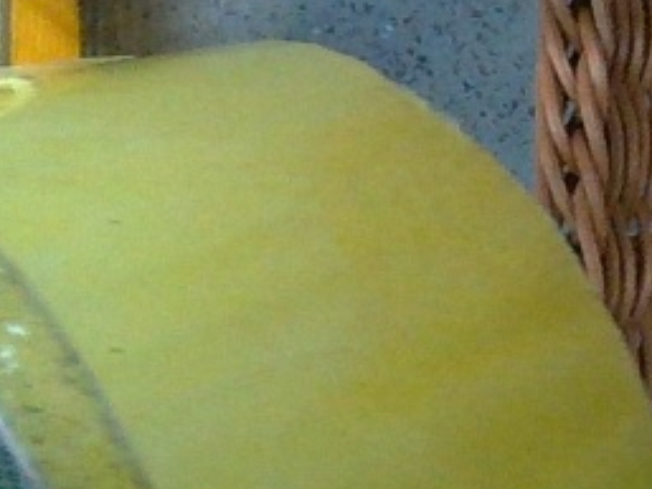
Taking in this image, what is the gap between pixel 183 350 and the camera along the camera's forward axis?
75mm

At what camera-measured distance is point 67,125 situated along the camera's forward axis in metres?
0.089

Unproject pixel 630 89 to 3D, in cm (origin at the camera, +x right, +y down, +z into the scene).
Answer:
(5.5, -2.8, 17.8)

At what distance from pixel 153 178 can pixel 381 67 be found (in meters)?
0.192

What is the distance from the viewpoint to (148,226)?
0.267ft

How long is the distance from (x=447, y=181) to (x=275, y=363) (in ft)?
0.100

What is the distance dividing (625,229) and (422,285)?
0.329 ft

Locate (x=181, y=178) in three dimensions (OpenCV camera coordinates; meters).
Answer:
(-0.012, -0.006, 0.087)

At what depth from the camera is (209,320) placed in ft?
0.255

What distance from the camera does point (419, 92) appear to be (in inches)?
10.42

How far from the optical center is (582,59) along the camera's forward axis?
0.174 meters

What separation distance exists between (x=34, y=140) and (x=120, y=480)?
1.23 inches

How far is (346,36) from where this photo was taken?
0.908ft

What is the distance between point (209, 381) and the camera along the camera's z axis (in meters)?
0.075

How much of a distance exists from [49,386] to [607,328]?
5.3 cm

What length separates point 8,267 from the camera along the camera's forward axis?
75mm

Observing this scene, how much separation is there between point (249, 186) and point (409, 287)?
0.016m

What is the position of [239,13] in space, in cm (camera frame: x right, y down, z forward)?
(-2.5, -6.8, 29.7)
